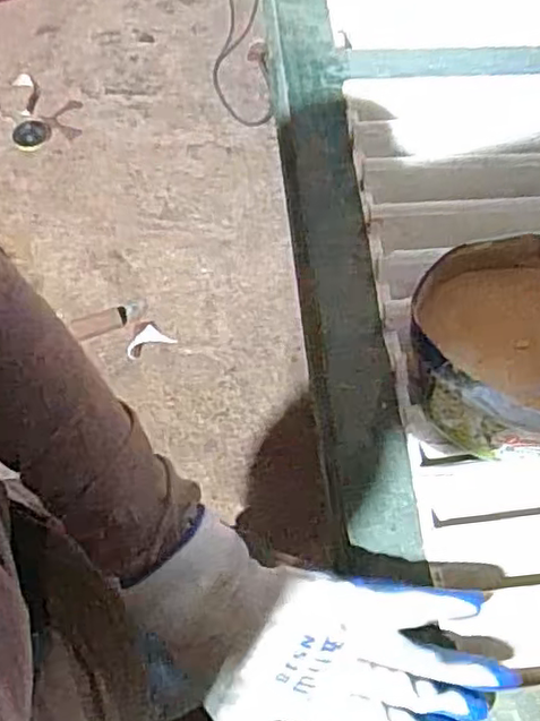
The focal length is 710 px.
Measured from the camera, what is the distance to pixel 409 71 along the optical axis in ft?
2.029

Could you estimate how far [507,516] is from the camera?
1.458ft

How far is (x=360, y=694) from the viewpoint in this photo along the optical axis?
37.0 cm

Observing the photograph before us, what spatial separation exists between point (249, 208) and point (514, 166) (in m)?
1.107

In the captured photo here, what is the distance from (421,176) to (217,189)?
3.786 feet

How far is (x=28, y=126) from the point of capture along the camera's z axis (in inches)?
69.19

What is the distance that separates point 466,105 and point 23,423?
0.439 meters

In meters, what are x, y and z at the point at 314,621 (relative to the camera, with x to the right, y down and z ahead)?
(0.024, 0.142, 0.371)

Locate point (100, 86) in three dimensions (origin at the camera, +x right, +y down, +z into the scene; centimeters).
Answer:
(-40.6, -65.4, 183.6)

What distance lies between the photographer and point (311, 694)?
0.363 meters

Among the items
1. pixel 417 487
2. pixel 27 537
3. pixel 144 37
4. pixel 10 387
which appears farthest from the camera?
pixel 144 37

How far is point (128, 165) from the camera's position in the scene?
5.597 ft

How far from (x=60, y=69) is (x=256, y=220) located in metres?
0.663

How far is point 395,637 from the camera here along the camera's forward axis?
382 millimetres

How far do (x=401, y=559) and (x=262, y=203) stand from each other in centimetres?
130.0

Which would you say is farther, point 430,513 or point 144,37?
point 144,37

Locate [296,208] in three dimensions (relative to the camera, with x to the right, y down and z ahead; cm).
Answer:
(2.2, -11.9, 58.1)

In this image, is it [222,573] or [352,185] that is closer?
[222,573]

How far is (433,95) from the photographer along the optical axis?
59.4cm

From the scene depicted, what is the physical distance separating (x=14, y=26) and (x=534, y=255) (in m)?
1.827

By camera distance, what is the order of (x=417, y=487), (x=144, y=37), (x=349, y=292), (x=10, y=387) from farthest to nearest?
(x=144, y=37)
(x=349, y=292)
(x=417, y=487)
(x=10, y=387)

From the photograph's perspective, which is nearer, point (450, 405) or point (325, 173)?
point (450, 405)

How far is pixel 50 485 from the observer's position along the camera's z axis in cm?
35.7
